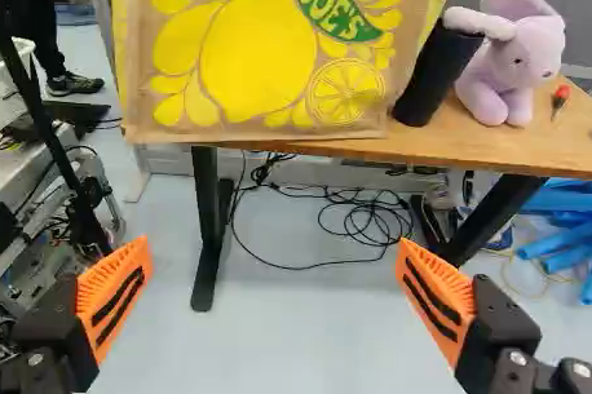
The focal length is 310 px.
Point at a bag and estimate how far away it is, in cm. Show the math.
Location: (274, 22)
Edges: (113, 1), (445, 1)
Size in the image = 445 - 113 = 332 px
Physical size ≈ 43.6 cm
Distance = focal length · physical size / size in the image = 310 · 43.6 / 332 = 40.7 cm
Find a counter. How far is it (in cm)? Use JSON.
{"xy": [570, 153], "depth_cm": 57.0}
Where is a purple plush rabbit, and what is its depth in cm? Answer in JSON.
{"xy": [518, 61], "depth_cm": 54.3}
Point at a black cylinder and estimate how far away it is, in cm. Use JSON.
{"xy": [440, 74], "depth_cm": 51.2}
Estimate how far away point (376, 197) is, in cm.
138.3
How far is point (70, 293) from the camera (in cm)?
12.9
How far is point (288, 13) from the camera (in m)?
0.448
